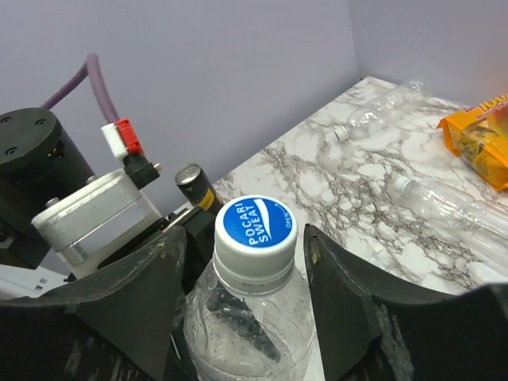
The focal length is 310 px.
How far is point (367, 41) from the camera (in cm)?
78.0
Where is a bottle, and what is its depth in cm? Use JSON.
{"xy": [367, 119], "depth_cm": 67.9}
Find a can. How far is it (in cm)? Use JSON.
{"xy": [191, 178], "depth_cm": 56.8}
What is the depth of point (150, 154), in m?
0.692
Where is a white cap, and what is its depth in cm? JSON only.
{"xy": [256, 228], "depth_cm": 12.1}
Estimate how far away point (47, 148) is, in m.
0.185
